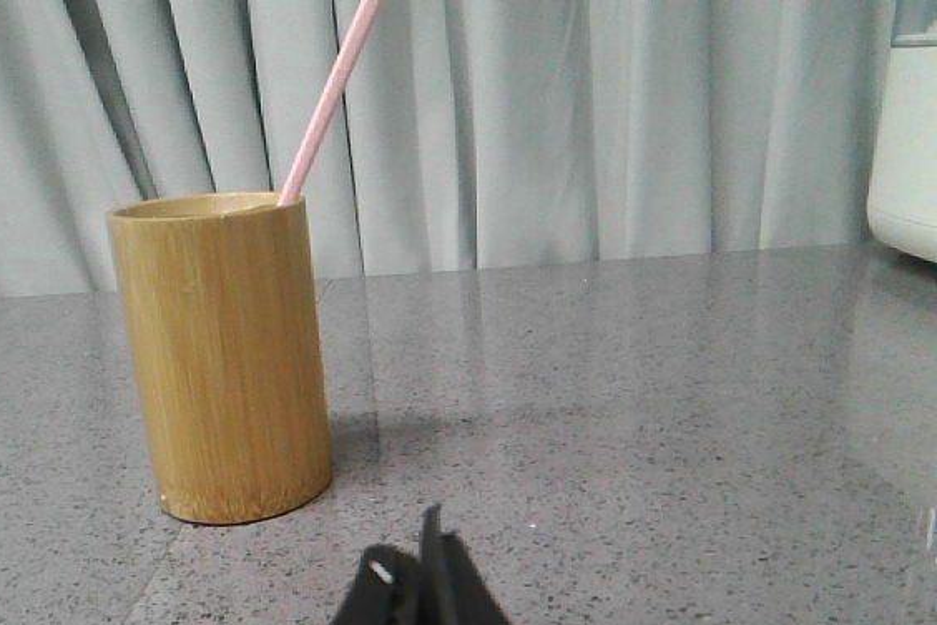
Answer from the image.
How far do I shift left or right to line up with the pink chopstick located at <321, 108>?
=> Left 0.037 meters.
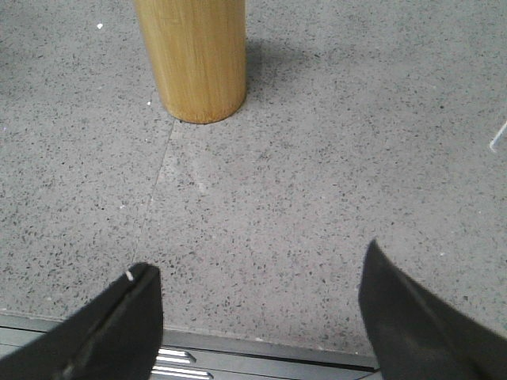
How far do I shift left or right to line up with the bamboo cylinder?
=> Left 0.043 meters.
